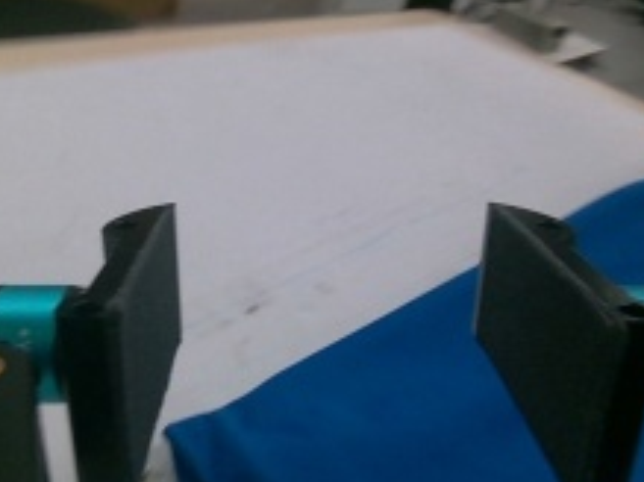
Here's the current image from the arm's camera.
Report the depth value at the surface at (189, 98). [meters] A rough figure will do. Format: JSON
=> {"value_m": 0.35}
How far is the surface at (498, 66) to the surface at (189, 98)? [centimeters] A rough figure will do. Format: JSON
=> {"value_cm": 31}
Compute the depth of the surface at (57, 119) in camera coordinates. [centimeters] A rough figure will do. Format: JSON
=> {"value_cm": 30}
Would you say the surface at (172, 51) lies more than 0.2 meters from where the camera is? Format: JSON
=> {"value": true}
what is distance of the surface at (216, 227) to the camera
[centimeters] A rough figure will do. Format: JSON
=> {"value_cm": 25}
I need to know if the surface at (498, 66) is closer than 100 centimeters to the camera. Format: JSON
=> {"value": true}
